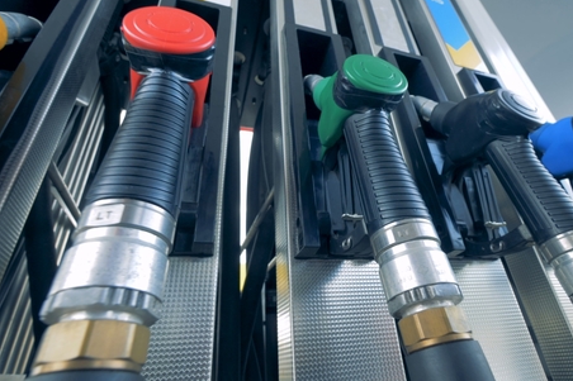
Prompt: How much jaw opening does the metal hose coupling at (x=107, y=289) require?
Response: 0.052 m.

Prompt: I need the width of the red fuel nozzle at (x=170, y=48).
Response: 0.080 m.

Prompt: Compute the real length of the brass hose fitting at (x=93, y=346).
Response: 0.051 m.

